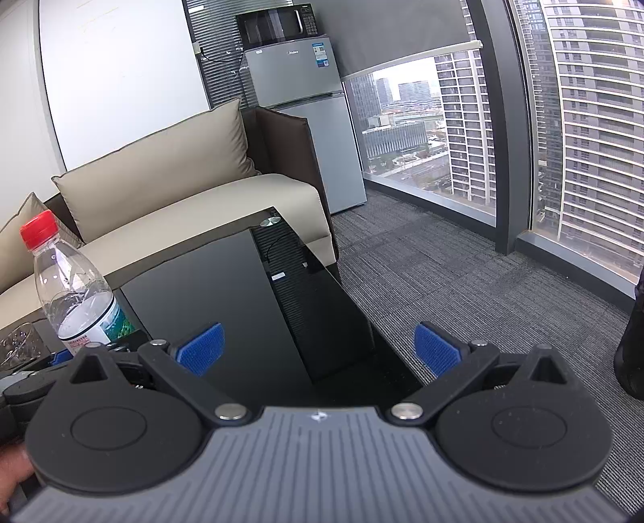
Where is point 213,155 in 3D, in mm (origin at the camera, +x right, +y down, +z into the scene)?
(-506, -455, 1260)

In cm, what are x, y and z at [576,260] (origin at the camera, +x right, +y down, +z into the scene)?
(93.9, 2.2, 82.2)

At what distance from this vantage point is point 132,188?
1156 mm

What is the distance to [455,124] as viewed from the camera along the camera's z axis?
1.112 metres

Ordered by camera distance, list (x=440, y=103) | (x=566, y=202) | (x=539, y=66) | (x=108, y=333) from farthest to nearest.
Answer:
(x=440, y=103)
(x=566, y=202)
(x=539, y=66)
(x=108, y=333)

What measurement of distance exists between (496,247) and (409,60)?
2.967 ft

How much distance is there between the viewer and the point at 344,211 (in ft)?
6.145

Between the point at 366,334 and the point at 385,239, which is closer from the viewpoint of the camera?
the point at 366,334

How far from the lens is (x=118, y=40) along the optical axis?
105.8 cm

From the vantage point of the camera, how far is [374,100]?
4.956ft

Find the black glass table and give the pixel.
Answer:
[226, 281]

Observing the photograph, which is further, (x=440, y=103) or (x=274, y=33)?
(x=274, y=33)

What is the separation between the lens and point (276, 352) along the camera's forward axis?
24.6cm

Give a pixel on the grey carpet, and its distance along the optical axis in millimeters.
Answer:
[462, 281], 1036 millimeters

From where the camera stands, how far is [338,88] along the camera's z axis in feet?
5.191

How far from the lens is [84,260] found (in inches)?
7.15

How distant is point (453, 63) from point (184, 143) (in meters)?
1.196

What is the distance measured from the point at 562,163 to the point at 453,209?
0.645 m

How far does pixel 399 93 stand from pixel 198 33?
151.0cm
